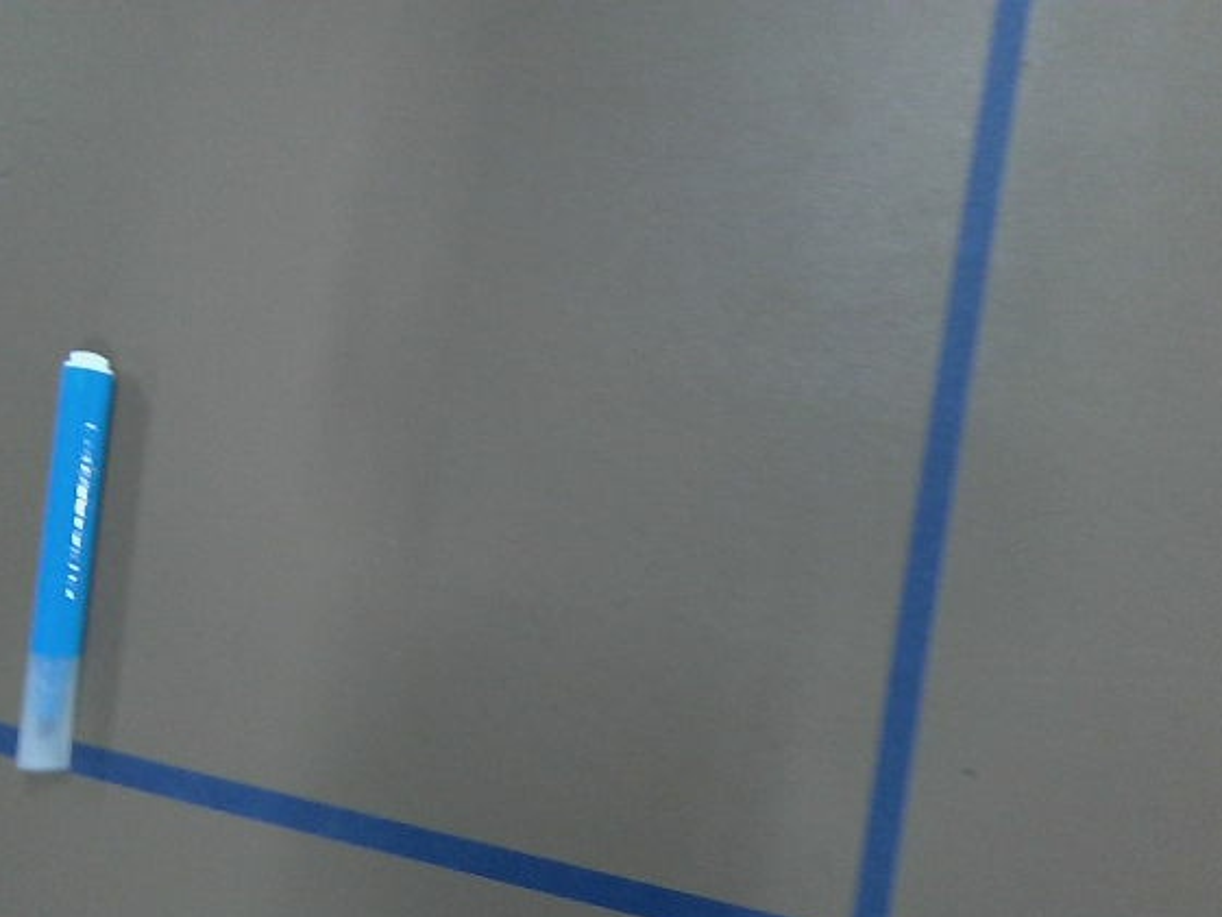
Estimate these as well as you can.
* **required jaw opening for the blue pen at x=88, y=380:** 1.8 cm
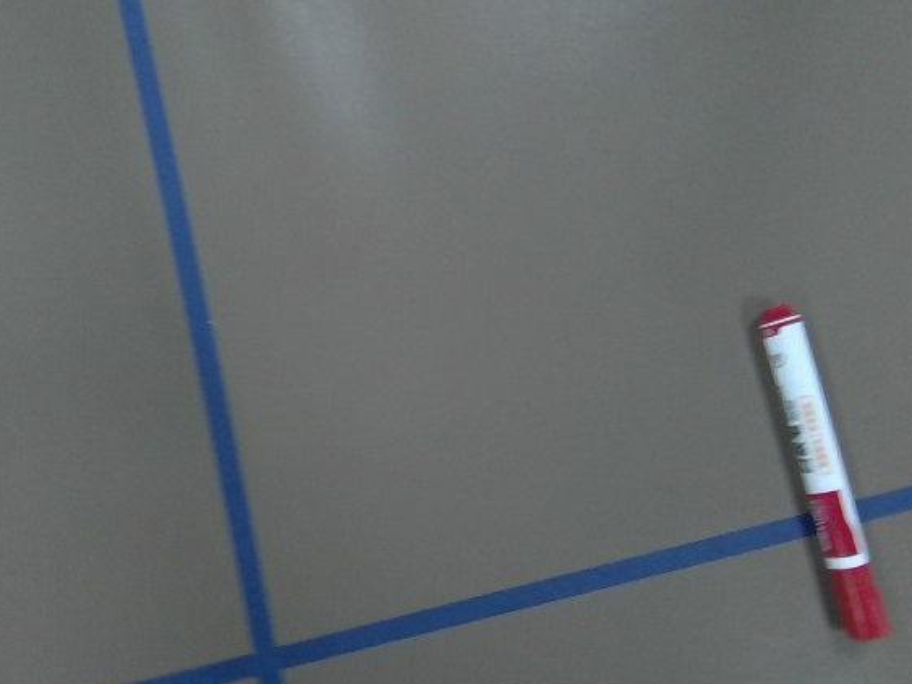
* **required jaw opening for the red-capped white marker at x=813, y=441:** 1.7 cm
